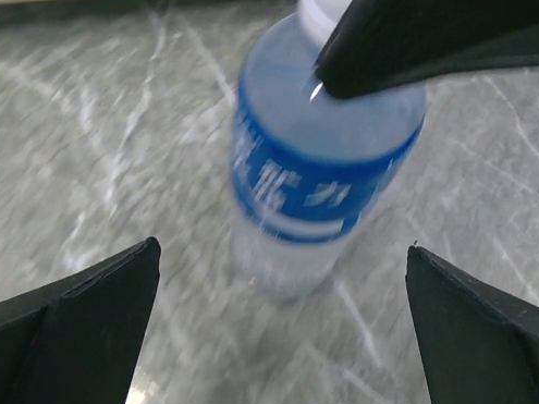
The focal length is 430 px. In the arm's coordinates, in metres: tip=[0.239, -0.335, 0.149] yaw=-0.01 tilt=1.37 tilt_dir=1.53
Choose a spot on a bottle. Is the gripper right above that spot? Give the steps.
Bottle: pixel (316, 157)
Going straight down, the gripper lands at: (255, 330)
Offset right in the image ≈ 0.004 m
Offset up in the image ≈ 0.014 m
Image right, in the arm's axes = (cos(yaw), sin(yaw)) = (cos(-0.01), sin(-0.01)) = (1.000, -0.010)
Image up, in the arm's axes = (-sin(yaw), cos(yaw)) = (0.010, 1.000)
Move = offset right × image right + offset up × image up = 0.004 × (1.000, -0.010) + 0.014 × (0.010, 1.000) = (0.004, 0.014) m
Goal = tip + move = (0.239, -0.335) + (0.004, 0.014) = (0.243, -0.321) m
Length of the move = √(0.004² + 0.014²) = 0.015 m
Lined up (within 0.02 m)? 0.015 < 0.02, so yes
